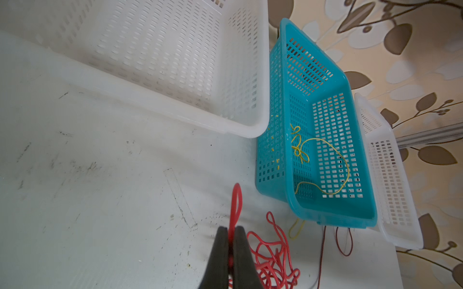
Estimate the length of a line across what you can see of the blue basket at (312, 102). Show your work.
Physical size ≈ 33.8 cm
Opposite edges: (282, 19), (321, 224)
Size in the image = √((321 − 282)² + (224 − 19)²) = 209 px
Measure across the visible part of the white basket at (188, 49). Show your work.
Physical size ≈ 22.7 cm
Opposite edges: (46, 68), (268, 68)
Size in the image = 268 − 46 = 222 px
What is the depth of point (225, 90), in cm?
28.5
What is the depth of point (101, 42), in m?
0.220
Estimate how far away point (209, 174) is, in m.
0.261
